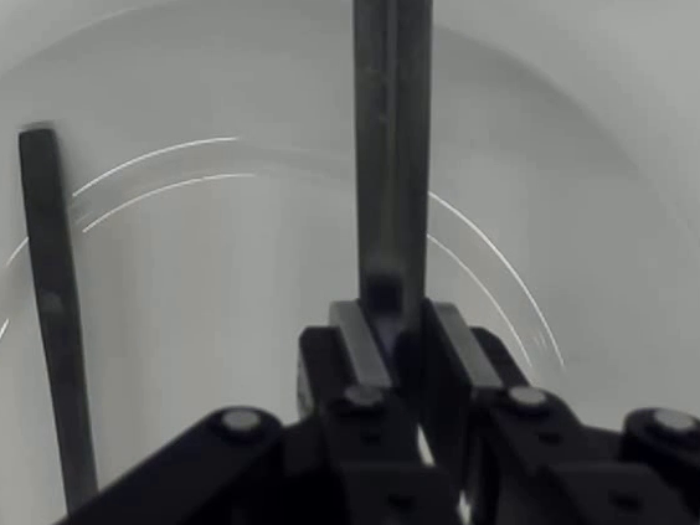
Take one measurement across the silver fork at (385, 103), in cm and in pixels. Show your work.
Real size ~ 1.5 cm
Endpoints: (354, 103), (430, 103)
Apparent size = 430 - 354 = 76 px
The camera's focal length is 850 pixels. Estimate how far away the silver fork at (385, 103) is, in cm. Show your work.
Distance from the camera = focal length * real size / apparent size = 850 * 1.5 / 76 = 16.8 cm
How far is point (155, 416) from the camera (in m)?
0.249
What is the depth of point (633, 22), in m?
0.227
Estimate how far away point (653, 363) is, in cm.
20.9
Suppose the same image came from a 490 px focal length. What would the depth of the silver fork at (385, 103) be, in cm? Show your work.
Distance from the camera = focal length * real size / apparent size = 490 * 1.5 / 76 = 9.7 cm
